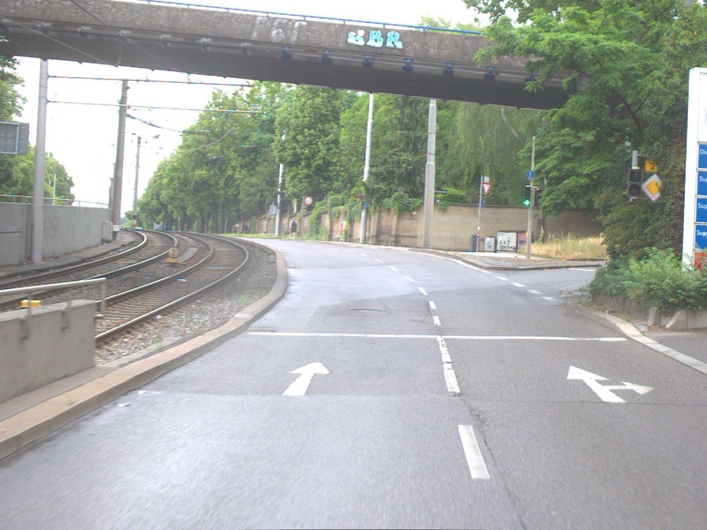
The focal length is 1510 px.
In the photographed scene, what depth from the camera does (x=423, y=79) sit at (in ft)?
125

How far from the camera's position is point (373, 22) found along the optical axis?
1477 inches

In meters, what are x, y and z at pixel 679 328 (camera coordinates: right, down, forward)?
(5.60, 1.08, 25.96)

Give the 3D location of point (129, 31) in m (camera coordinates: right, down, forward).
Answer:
(-5.49, -5.70, 37.18)

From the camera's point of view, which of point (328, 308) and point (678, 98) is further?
point (328, 308)

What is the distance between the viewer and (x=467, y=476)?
394 inches

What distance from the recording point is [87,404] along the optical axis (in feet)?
41.8

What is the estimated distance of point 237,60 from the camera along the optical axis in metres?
38.7

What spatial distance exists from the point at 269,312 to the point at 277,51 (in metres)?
10.4

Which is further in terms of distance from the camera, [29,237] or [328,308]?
[29,237]

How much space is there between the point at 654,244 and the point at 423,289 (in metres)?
10.6

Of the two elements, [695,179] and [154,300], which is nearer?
[695,179]

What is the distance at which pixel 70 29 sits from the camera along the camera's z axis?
37.0m

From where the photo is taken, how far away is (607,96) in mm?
32089

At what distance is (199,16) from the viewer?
37.3m

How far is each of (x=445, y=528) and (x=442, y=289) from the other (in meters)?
32.5

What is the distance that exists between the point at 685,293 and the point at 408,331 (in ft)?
16.0

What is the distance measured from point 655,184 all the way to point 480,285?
14044 mm

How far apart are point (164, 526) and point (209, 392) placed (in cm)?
727

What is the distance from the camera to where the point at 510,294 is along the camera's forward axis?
39.5m

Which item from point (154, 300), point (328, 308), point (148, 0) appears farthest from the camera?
point (148, 0)

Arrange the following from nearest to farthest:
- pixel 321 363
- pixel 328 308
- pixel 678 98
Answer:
pixel 321 363 → pixel 678 98 → pixel 328 308

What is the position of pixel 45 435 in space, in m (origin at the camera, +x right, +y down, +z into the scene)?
(-2.28, 1.25, 11.19)
